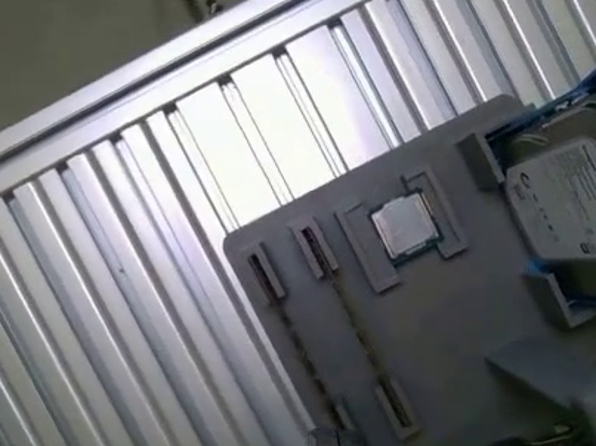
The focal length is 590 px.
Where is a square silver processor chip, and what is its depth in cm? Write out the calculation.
Position in the image: (404, 223)
Endpoints: (392, 199), (418, 250)
Span in pixels = √((418 − 392)² + (250 − 199)²) = 57 px
Physical span ≈ 3.4 cm
Depth = focal length × physical span ÷ span in pixels = 590 × 3.4 ÷ 57 = 35.2 cm
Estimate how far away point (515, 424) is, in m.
0.371
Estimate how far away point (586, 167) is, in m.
0.262
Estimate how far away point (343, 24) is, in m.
0.370
